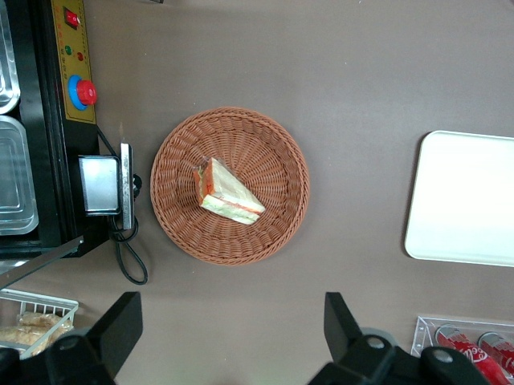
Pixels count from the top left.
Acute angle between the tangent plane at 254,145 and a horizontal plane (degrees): 2 degrees
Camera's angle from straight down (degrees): 8 degrees
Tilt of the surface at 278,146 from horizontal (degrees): 56 degrees
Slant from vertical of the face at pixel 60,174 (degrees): 48 degrees
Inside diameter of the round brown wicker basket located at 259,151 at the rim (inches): 10.8 in
